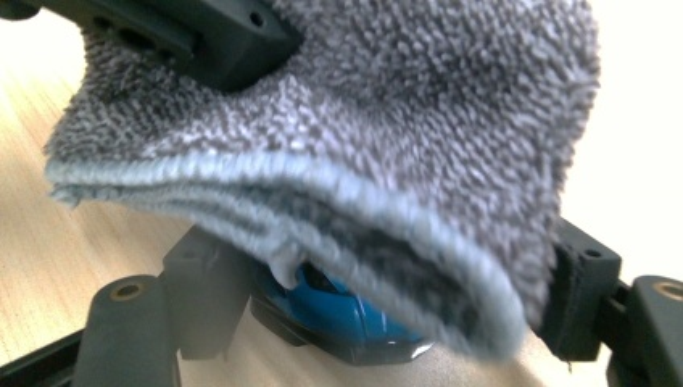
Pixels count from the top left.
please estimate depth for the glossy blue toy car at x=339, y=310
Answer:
About 7.2 cm
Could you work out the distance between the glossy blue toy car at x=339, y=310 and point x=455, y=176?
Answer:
About 3.5 cm
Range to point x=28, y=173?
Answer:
About 12.4 cm
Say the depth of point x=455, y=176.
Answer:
About 6.5 cm
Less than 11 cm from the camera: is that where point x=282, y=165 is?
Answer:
Yes
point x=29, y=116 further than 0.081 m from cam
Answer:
Yes
